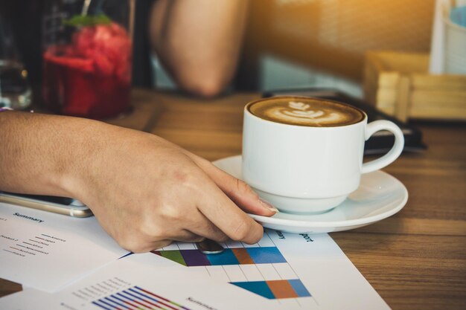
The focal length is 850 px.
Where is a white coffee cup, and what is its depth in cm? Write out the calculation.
Location: (309, 158)
Edges: (242, 163), (401, 151)
Size in the image = sqrt((401 - 242)^2 + (163 - 151)^2) = 159 px
Real size: about 11.4 cm
Depth = focal length * real size / size in the image = 850 * 11.4 / 159 = 60.9 cm
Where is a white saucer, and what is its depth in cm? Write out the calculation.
Location: (345, 215)
Edges: (214, 163), (404, 204)
Size in the image = sqrt((404 - 214)^2 + (204 - 163)^2) = 194 px
Real size: about 14.5 cm
Depth = focal length * real size / size in the image = 850 * 14.5 / 194 = 63.5 cm
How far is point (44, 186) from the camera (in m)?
0.623
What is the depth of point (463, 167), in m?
0.793
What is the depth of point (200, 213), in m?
0.576
